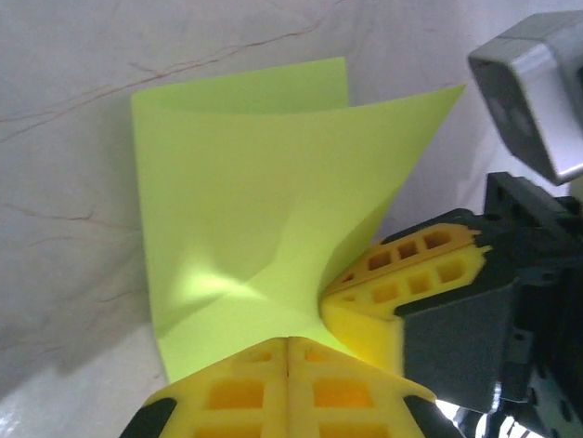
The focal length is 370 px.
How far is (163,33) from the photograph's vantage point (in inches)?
3.56

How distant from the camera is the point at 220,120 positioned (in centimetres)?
10.5

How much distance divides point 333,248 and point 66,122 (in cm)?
10.0

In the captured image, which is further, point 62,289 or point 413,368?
point 413,368

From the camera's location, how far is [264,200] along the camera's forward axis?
0.12 meters

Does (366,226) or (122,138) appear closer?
(122,138)

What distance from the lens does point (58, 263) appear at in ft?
0.28

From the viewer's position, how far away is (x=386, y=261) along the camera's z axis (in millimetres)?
153

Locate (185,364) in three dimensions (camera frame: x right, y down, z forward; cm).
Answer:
(-3.3, 4.5, 11.3)

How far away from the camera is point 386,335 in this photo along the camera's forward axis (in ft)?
0.40

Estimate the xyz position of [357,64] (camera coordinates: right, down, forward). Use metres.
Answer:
(0.025, -0.059, 0.139)

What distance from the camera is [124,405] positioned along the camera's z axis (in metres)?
0.10

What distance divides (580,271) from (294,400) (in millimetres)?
99

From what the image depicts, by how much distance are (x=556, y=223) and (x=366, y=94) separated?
8.3cm

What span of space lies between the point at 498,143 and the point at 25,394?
0.898 ft

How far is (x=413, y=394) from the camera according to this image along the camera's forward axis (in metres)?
0.06

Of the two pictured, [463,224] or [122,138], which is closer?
[122,138]

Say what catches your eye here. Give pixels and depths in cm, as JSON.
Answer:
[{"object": "paper", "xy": [262, 182], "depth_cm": 11.8}]
